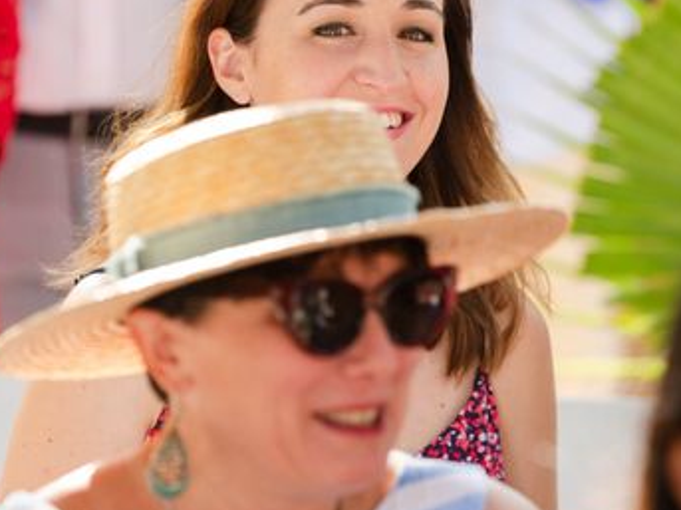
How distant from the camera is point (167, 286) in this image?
20.1 ft

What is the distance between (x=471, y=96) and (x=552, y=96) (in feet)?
16.6

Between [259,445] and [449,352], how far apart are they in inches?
85.8

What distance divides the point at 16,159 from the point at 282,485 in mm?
4976

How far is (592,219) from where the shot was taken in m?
10.5

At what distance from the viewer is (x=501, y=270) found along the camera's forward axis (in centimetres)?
699

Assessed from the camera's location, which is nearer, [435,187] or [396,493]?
[396,493]

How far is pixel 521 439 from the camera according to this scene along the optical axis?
822 cm

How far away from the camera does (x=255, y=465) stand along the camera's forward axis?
20.0 ft

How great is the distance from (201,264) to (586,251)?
15.3 ft

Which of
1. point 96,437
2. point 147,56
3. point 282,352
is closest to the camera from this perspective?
point 282,352

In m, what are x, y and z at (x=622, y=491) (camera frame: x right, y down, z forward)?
(0.36, 0.31, 7.19)

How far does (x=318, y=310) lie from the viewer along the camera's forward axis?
592 cm

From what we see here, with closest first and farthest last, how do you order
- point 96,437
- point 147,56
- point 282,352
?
point 282,352 < point 96,437 < point 147,56

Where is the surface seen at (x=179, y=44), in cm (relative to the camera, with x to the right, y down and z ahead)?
(-26, -34, 891)

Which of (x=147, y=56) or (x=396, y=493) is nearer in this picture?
(x=396, y=493)

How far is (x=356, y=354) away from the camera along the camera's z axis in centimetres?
594

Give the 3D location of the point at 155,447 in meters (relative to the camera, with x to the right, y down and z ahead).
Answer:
(-0.21, 0.22, 6.33)

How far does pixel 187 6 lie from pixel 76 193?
2.10 metres

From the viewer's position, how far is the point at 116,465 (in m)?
6.41

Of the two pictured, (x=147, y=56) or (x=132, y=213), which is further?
(x=147, y=56)

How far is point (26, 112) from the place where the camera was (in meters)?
11.0

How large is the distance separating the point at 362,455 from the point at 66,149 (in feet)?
16.7
